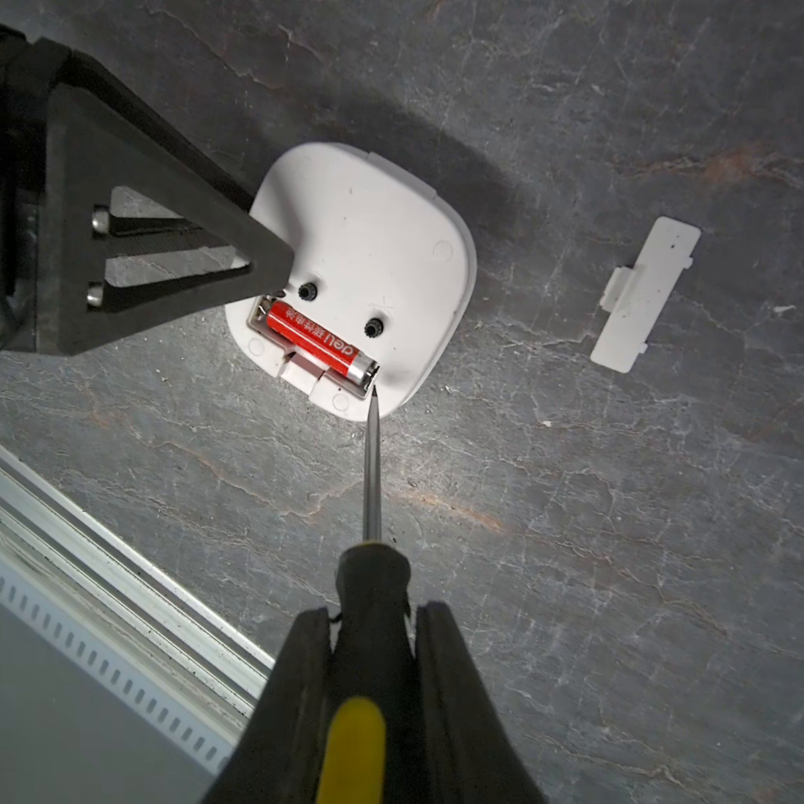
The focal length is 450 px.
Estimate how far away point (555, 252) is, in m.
0.191
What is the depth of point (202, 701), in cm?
32.3
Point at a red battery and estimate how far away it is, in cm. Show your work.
Position in the image: (347, 361)
Endpoints: (268, 310), (371, 376)
Span in pixels = √((371 − 268)² + (376 − 310)²) = 122 px
True span ≈ 5.1 cm
Distance from the camera = focal length × true span / span in pixels = 450 × 5.1 / 122 = 18.8 cm
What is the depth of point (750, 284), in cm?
17.8
